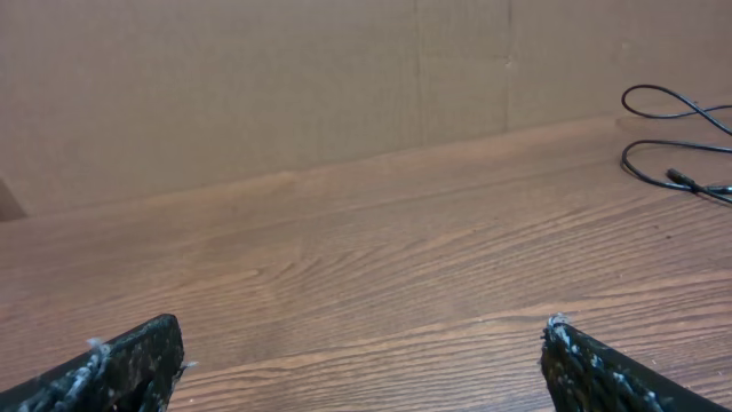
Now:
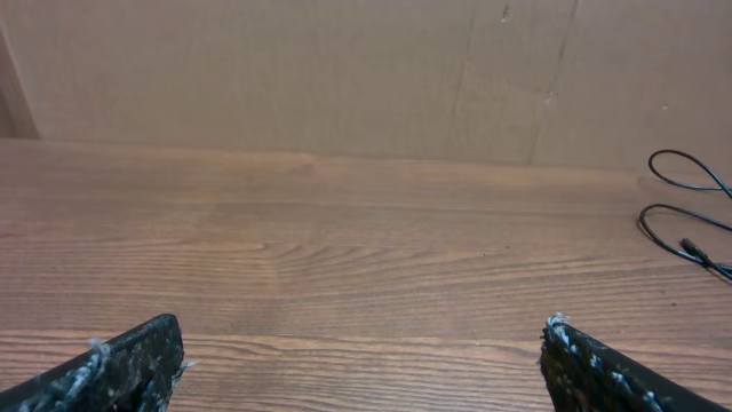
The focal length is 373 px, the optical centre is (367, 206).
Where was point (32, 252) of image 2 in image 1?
[36, 329]
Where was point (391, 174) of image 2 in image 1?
[372, 172]
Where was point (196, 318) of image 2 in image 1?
[203, 357]
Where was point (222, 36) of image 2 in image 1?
[177, 77]
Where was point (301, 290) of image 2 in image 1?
[300, 306]
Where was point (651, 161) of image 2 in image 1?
[624, 100]
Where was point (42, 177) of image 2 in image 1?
[35, 254]
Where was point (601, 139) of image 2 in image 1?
[570, 90]
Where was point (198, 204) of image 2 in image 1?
[189, 245]
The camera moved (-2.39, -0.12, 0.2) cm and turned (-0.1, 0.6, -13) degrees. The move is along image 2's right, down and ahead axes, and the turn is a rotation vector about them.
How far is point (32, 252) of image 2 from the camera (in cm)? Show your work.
Same point in image 1: (36, 329)
Lens distortion: small
Without the rotation = (36, 329) rotated by (0.1, -0.6, 13) degrees = (10, 251)
Shift in x = 10 - 32 = -22 px
Pixels from centre = 10 - 367 = -357 px
Depth = (focal length × move right - pixels from centre × move ahead) / shift = (373 × (-2.39) - (-357) × 0.2) / (-22) = (-891.47 - (-71.4)) / (-22) = -820.07 / (-22) = 37.3 cm
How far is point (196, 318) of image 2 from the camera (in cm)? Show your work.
Same point in image 1: (203, 357)
Lens distortion: small
Without the rotation = (203, 357) rotated by (0.1, -0.6, 13) degrees = (169, 316)
Shift in x = 169 - 196 = -27 px
Pixels from centre = 169 - 367 = -198 px
Depth = (focal length × move right - pixels from centre × move ahead) / shift = (373 × (-2.39) - (-198) × 0.2) / (-27) = (-891.47 - (-39.6)) / (-27) = -851.87 / (-27) = 31.6 cm
